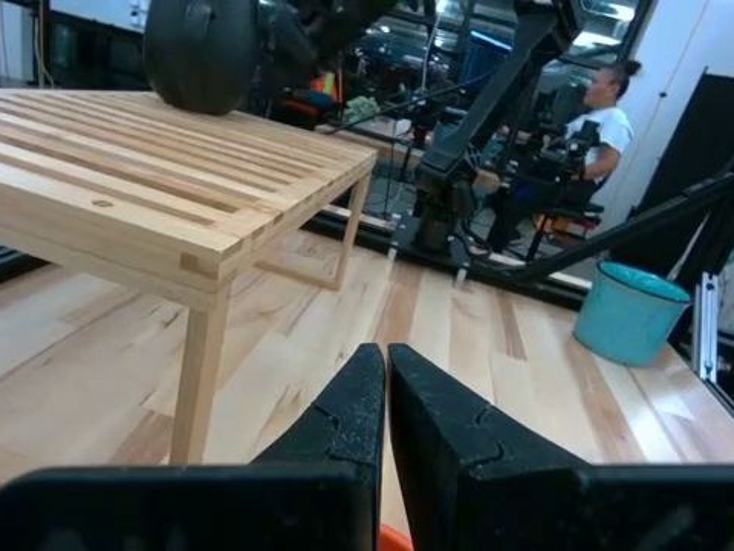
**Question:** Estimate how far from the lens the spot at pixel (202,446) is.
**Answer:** approximately 9.0 inches

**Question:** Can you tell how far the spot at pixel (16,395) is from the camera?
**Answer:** approximately 12.5 inches

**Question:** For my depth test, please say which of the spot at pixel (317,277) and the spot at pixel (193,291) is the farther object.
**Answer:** the spot at pixel (317,277)

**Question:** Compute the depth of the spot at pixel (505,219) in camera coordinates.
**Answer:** approximately 93.6 inches

